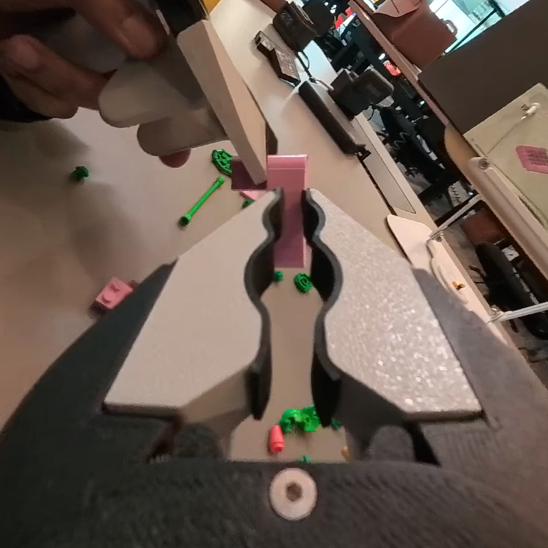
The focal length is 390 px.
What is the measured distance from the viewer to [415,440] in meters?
0.064

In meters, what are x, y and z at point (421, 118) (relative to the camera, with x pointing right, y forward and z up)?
(0.779, 1.909, 0.828)

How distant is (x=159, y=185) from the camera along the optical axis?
0.851 ft

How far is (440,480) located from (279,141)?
414 millimetres

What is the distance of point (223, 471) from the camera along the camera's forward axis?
0.056 m

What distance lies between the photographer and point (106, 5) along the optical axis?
0.144 m

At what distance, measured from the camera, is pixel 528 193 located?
38.8cm

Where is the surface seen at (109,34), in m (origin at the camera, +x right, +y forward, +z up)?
(-0.067, 0.150, 0.098)

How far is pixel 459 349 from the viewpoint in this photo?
0.245ft

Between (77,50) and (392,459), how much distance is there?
203 mm

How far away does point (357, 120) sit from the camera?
2.376 ft

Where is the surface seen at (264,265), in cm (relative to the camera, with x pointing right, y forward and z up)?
(-0.2, 10.3, 0.3)

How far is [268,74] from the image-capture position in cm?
52.5

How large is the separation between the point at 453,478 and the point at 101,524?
1.77 inches

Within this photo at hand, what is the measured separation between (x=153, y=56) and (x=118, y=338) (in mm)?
129

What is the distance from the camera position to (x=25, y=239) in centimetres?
18.3
